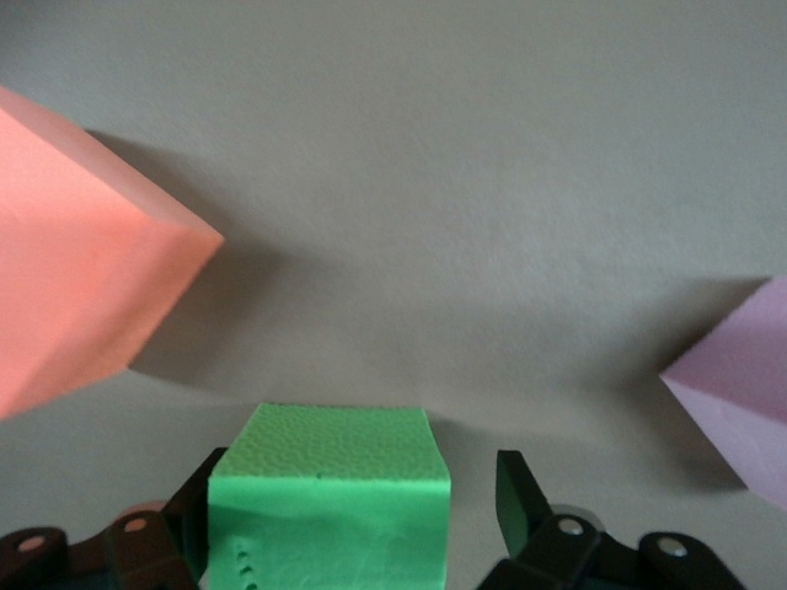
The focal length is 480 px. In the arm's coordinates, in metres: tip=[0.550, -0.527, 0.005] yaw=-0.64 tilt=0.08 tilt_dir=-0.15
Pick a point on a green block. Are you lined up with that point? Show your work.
Green block: pixel (330, 507)
Going straight down, the gripper lands at: (367, 480)
Gap right in the picture: about -0.009 m
Gap up in the picture: about 0.014 m, after correcting for the viewing angle (in raw pixels, the point is below the landing spot)
Picture right, in the arm's axes = (cos(yaw), sin(yaw)) = (cos(-0.64), sin(-0.64)) = (0.802, -0.597)
Picture up, in the arm's axes = (-sin(yaw), cos(yaw)) = (0.597, 0.802)
Move = gap right * picture right + gap up * picture up = -0.009 * (0.802, -0.597) + 0.014 * (0.597, 0.802) = (0.001, 0.017) m
New position = tip + move = (0.550, -0.527) + (0.001, 0.017) = (0.551, -0.510) m
Distance to move = sqrt(0.001^2 + 0.017^2) = 0.017 m
Lined up (within 0.02 m)? 0.017 < 0.02, so yes
